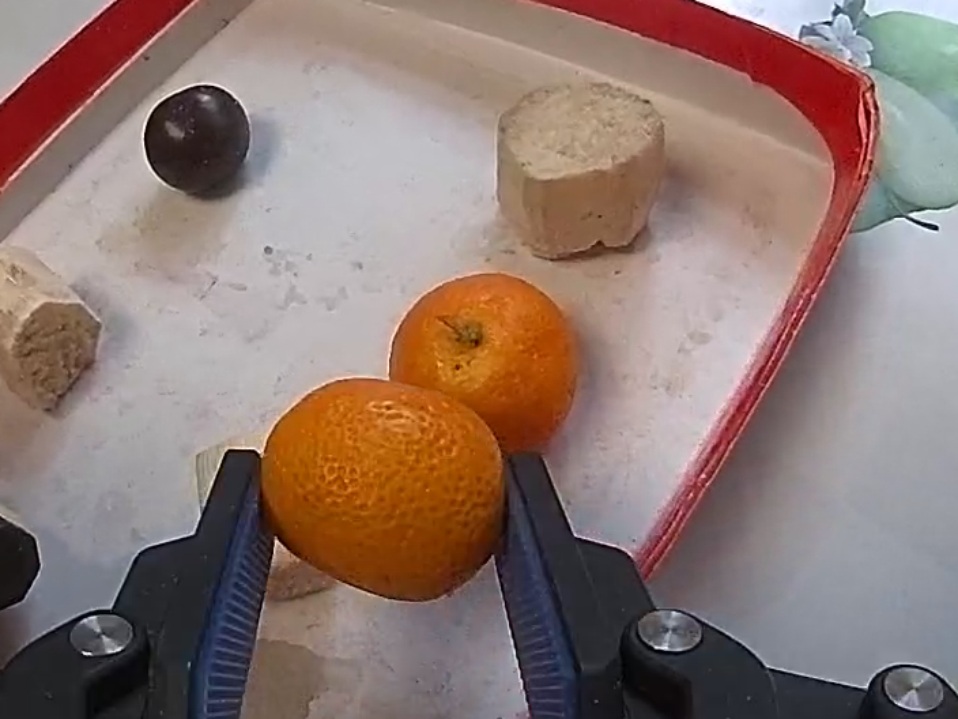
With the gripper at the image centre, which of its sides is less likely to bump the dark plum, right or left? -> right
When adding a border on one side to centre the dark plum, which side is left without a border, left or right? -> right
